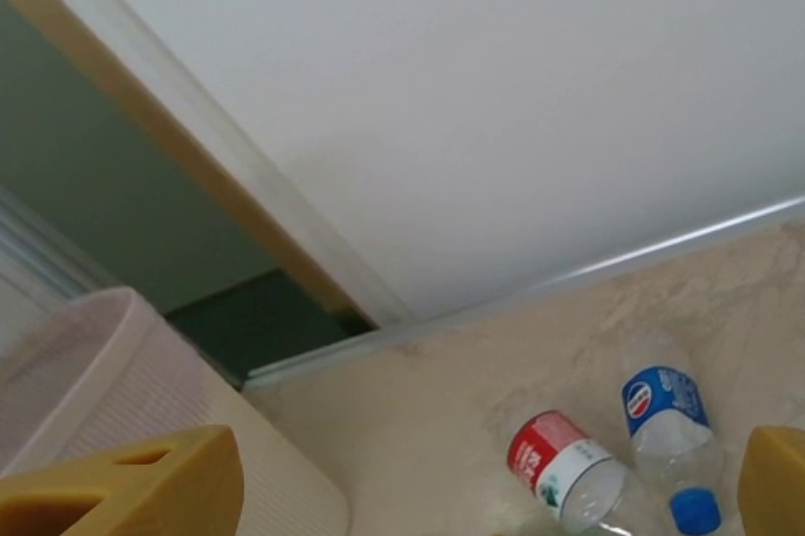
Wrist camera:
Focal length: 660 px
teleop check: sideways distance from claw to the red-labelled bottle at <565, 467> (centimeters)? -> Probably 5.3 cm to the right.
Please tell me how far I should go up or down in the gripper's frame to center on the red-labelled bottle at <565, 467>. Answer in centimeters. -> Go 29.8 cm down.
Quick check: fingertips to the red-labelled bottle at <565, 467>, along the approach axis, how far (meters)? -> The red-labelled bottle at <565, 467>: 0.273 m.
